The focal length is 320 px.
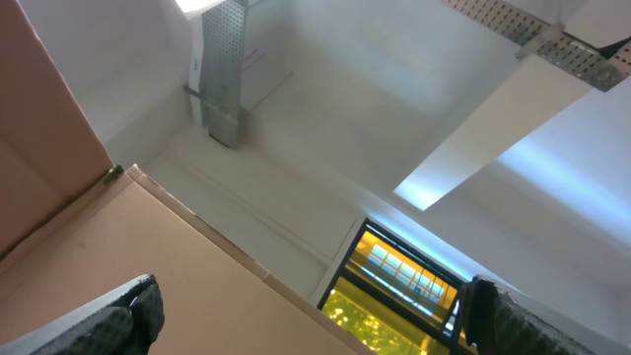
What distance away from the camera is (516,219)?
254.6 centimetres

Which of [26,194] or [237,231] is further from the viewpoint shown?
[237,231]

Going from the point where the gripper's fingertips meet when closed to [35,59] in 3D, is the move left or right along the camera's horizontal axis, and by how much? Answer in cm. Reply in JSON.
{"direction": "left", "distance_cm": 47.3}

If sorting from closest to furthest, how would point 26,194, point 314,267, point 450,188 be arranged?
point 26,194 < point 450,188 < point 314,267

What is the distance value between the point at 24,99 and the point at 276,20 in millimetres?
2068

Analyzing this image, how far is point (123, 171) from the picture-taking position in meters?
0.906

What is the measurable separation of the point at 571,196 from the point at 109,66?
3400mm

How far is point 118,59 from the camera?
237.5cm

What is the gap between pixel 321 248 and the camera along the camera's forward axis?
280.2 cm

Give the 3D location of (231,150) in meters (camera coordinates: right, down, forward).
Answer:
(-0.811, -0.267, 3.044)

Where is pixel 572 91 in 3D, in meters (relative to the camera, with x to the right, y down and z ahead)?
(1.074, -0.366, 1.328)

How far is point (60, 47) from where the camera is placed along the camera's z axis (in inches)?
78.12

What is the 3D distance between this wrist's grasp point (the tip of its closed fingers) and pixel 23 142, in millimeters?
759

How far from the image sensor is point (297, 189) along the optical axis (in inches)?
117.51

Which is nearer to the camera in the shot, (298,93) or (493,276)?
(493,276)

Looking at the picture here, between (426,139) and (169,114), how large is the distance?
216.2 centimetres

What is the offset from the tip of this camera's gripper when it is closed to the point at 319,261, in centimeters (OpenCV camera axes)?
(3.0, 68.3, 265.8)

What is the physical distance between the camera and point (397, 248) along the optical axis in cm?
294.5

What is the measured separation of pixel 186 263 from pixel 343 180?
1.970 meters

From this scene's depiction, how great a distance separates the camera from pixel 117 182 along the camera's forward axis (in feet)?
2.974

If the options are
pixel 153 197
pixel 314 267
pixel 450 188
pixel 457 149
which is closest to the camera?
pixel 153 197

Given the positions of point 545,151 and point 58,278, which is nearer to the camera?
point 58,278

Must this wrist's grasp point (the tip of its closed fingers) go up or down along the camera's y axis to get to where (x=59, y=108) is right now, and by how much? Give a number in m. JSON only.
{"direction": "up", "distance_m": 0.171}

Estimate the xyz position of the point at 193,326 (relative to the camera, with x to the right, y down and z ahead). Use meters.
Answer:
(-0.318, 0.384, 0.823)

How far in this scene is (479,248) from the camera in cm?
252.8

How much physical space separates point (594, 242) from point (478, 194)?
2.720 feet

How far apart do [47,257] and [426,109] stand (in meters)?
2.199
